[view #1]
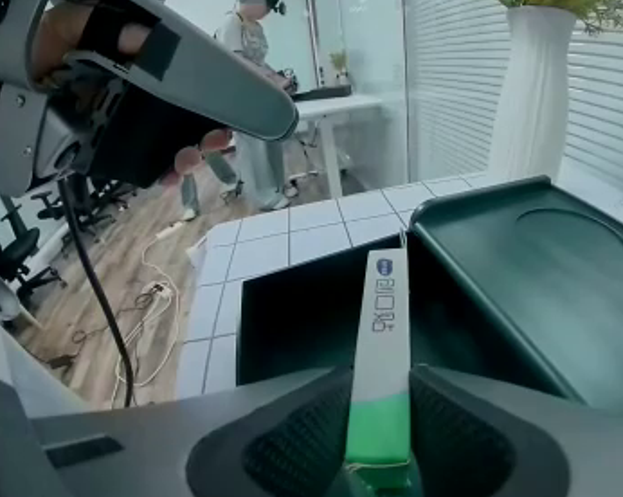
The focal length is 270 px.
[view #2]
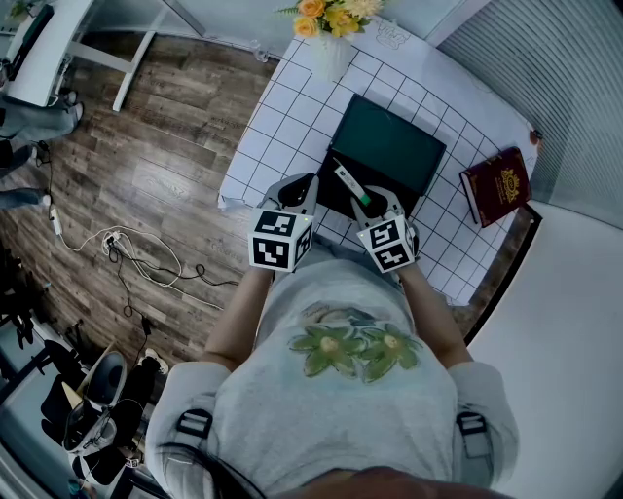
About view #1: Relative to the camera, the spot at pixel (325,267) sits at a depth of 18.4 cm.
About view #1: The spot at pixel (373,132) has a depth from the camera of 159.6 cm.
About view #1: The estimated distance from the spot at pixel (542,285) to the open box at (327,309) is 14.6 cm.
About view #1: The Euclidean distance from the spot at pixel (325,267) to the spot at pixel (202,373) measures 12.3 cm.
